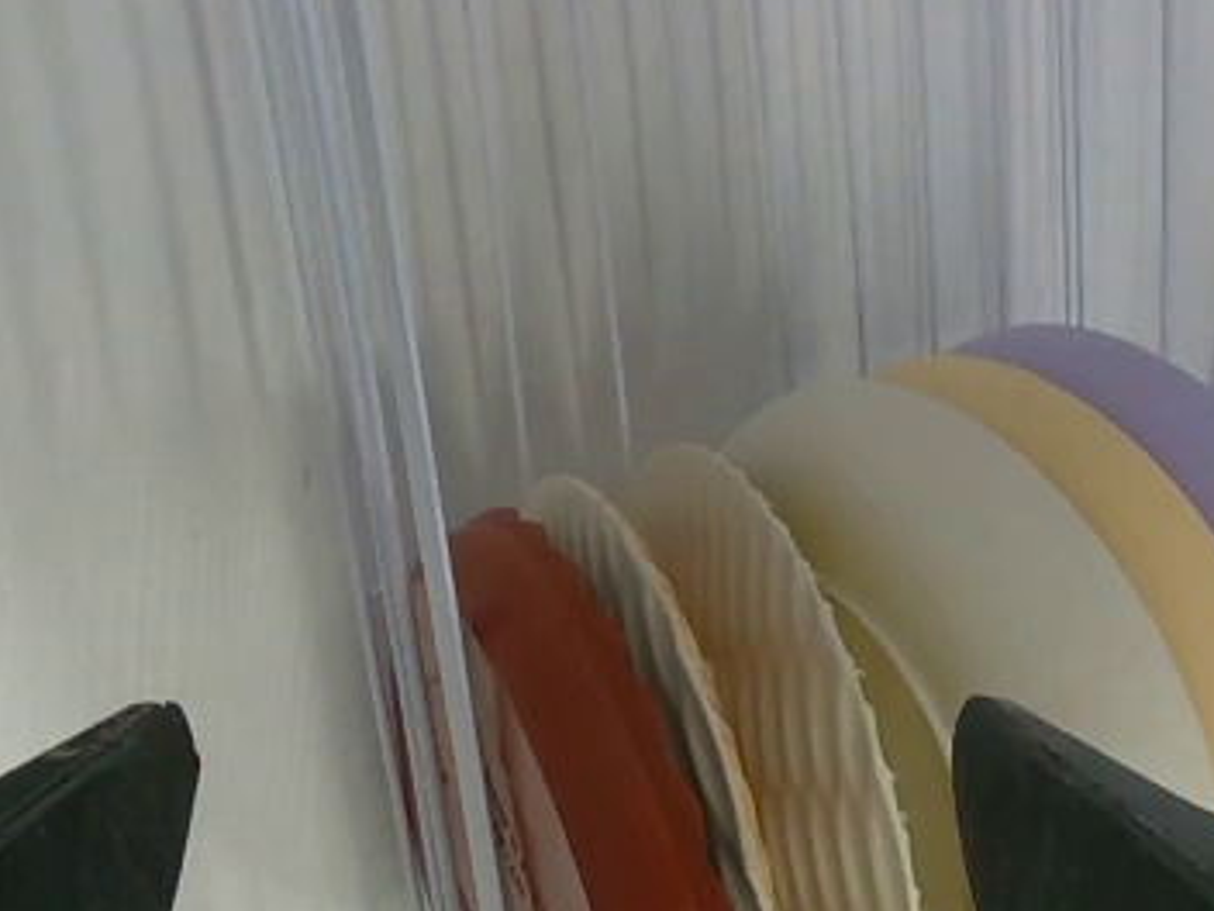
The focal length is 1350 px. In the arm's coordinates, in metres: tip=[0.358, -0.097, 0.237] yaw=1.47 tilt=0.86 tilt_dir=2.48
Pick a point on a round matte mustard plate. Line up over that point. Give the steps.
Round matte mustard plate: at (1181, 571)
Spot straight below the gripper: (116, 512)
Error right in the image ≈ 0.176 m
Error up in the image ≈ -0.006 m
Image right, in the arm's axes = (cos(yaw), sin(yaw)) = (cos(1.47), sin(1.47)) = (0.101, 0.995)
Image up, in the arm's axes = (-sin(yaw), cos(yaw)) = (-0.995, 0.101)
Move = error right * image right + error up * image up = 0.176 * (0.101, 0.995) + (-0.006) * (-0.995, 0.101) = (0.024, 0.175) m
Goal = tip + move = (0.358, -0.097) + (0.024, 0.175) = (0.382, 0.078) m
Length of the move = sqrt(0.024^2 + 0.175^2) = 0.177 m
Lined up to begin with (within 0.02 m)? 0.177 >= 0.02, so no
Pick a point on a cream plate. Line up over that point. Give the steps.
Cream plate: at (791, 698)
Spot straight below the gripper: (116, 512)
Error right in the image ≈ 0.093 m
Error up in the image ≈ -0.027 m
Image right, in the arm's axes = (cos(yaw), sin(yaw)) = (cos(1.47), sin(1.47)) = (0.101, 0.995)
Image up, in the arm's axes = (-sin(yaw), cos(yaw)) = (-0.995, 0.101)
Move = error right * image right + error up * image up = 0.093 * (0.101, 0.995) + (-0.027) * (-0.995, 0.101) = (0.036, 0.090) m
Goal = tip + move = (0.358, -0.097) + (0.036, 0.090) = (0.394, -0.007) m
Length of the move = sqrt(0.036^2 + 0.090^2) = 0.097 m
Lined up to begin with (within 0.02 m)? 0.097 >= 0.02, so no
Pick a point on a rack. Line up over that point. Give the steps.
Rack: at (698, 87)
Spot straight below the gripper: (116, 512)
Error right in the image ≈ 0.173 m
Error up in the image ≈ 0.113 m
Image right, in the arm's axes = (cos(yaw), sin(yaw)) = (cos(1.47), sin(1.47)) = (0.101, 0.995)
Image up, in the arm's axes = (-sin(yaw), cos(yaw)) = (-0.995, 0.101)
Move = error right * image right + error up * image up = 0.173 * (0.101, 0.995) + 0.113 * (-0.995, 0.101) = (-0.095, 0.184) m
Goal = tip + move = (0.358, -0.097) + (-0.095, 0.184) = (0.263, 0.087) m
Length of the move = sqrt((-0.095)^2 + 0.184^2) = 0.207 m
Lined up to begin with (within 0.02 m)? 0.207 >= 0.02, so no
